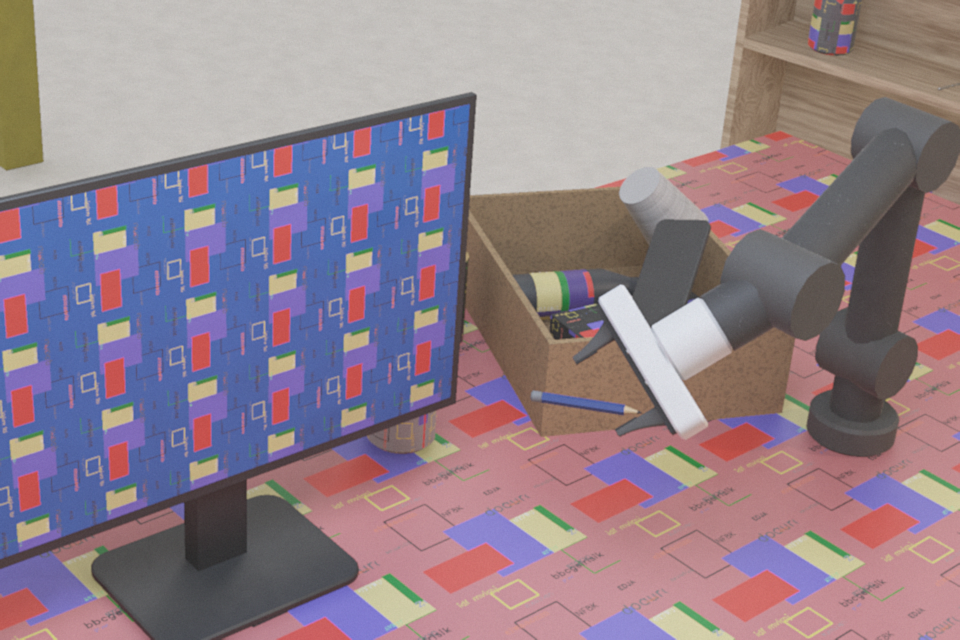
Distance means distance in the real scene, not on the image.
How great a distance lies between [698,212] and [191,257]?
0.858m

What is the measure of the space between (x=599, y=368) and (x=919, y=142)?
42.3 cm

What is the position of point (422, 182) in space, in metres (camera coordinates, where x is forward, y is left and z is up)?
(1.549, 0.054, 0.130)

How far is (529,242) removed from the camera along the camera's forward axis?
2191 mm

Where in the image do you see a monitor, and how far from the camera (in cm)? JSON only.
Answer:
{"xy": [225, 351], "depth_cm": 147.8}

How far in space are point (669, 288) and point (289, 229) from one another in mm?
616

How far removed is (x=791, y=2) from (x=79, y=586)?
1.861 meters

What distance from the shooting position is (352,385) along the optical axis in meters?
1.599

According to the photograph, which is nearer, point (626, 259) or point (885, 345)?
point (885, 345)

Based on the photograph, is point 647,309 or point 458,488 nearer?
point 458,488

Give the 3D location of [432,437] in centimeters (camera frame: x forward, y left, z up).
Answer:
(181.7, 5.2, -13.0)

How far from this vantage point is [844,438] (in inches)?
72.90

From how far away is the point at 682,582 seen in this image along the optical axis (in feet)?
5.361

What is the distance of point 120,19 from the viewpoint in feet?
18.598

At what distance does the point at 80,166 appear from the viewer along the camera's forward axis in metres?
4.544

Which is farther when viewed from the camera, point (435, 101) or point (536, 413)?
point (536, 413)

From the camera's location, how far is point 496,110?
16.845ft

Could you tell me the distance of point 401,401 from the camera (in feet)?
5.425
